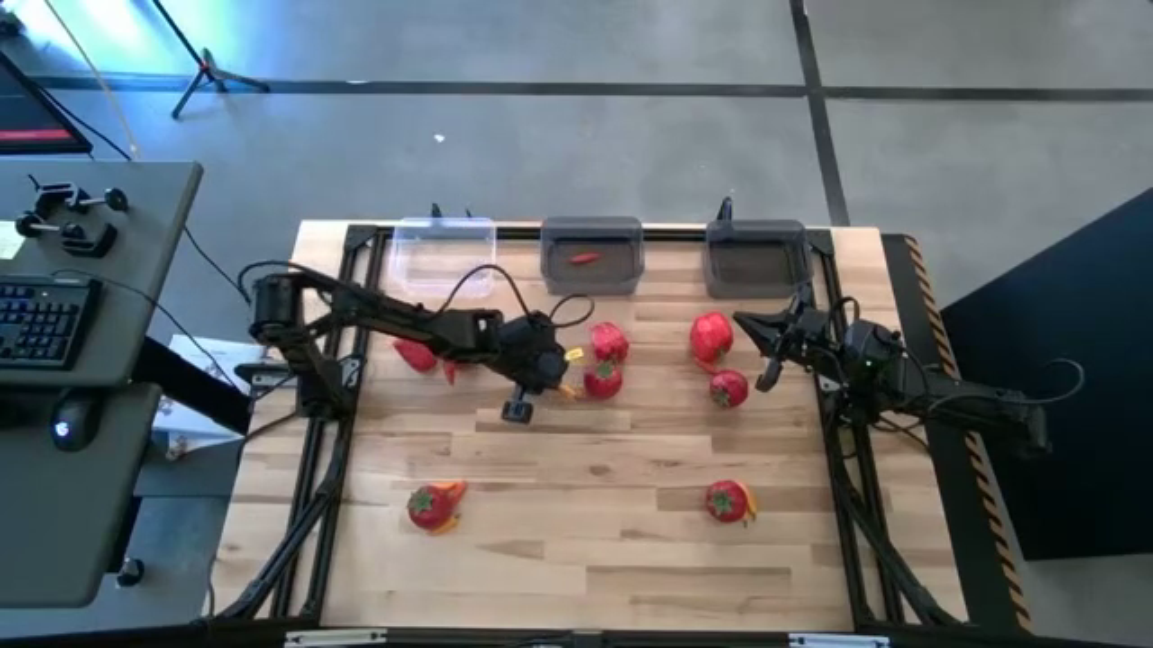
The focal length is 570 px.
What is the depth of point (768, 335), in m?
0.884
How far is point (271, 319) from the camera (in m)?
0.674
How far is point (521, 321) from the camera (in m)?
0.849
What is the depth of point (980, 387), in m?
0.851
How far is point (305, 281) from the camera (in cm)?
72.9
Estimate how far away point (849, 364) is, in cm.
82.8
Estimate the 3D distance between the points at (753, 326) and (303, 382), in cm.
70.3
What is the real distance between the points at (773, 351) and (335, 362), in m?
0.691
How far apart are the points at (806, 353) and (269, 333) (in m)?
0.713
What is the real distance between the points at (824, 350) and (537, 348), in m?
0.432
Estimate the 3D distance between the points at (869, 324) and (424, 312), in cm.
62.1
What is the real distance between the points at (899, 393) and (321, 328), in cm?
81.0
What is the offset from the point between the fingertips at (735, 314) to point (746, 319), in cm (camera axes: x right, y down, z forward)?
1.3, 0.9, -1.3
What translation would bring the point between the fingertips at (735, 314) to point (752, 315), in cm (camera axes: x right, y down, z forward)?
2.3, 0.3, -1.2
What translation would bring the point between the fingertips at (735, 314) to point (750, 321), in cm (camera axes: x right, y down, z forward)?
1.8, 1.2, -1.6
